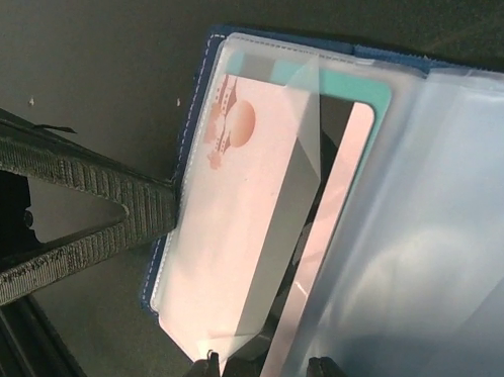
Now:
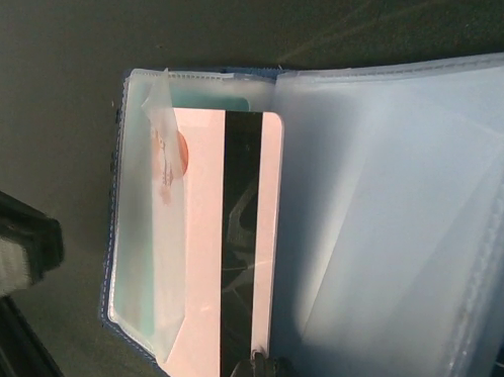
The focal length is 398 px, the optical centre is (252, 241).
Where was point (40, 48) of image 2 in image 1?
[89, 35]
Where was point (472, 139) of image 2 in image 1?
out of view
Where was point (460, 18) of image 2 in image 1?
out of view
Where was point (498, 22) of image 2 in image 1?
out of view
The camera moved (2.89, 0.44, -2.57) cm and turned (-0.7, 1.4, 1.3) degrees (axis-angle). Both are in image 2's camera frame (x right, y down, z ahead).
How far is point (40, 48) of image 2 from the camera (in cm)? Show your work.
Match in image 1: (89, 35)
Lens distortion: small
With the camera's turn undone = (89, 35) rotated by (0.7, -1.4, -1.3) degrees = (72, 31)
Disparity in x = 72 - 40 = 32 px
Pixels from centre = 72 - 252 = -180 px
Depth = (focal length * move right - pixels from centre * move ahead) / disparity = (398 * 2.89 - (-180) * (-2.57)) / 32 = (1150.22 - 462.6) / 32 = 687.62 / 32 = 21.5 cm
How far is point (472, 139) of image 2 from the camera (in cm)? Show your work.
Match in image 1: out of view, so can't triangulate
Estimated depth: about 6.9 cm
